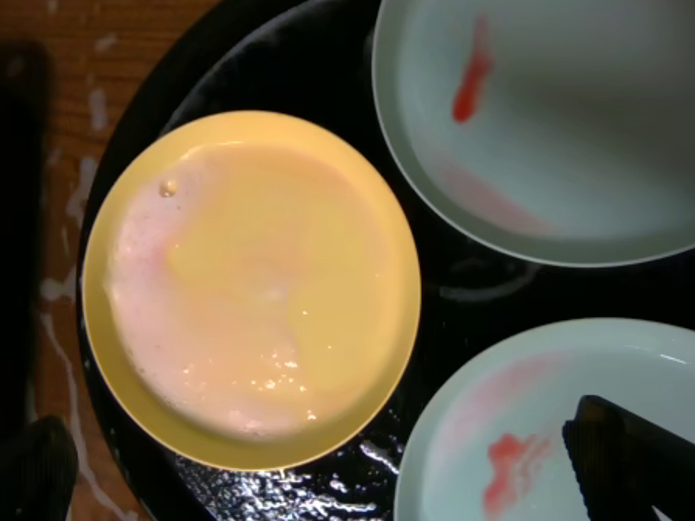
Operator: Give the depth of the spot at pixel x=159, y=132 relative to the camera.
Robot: approximately 11.1 in
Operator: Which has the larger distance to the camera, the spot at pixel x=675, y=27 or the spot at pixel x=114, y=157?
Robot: the spot at pixel x=114, y=157
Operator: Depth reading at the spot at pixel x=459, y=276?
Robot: approximately 9.9 in
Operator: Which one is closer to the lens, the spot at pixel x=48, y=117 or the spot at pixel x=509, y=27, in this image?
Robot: the spot at pixel x=509, y=27
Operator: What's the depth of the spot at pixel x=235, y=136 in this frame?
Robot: approximately 10.4 in
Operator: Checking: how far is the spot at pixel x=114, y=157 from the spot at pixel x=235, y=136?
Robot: approximately 3.0 in
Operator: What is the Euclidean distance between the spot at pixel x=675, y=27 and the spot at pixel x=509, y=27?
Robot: approximately 2.6 in
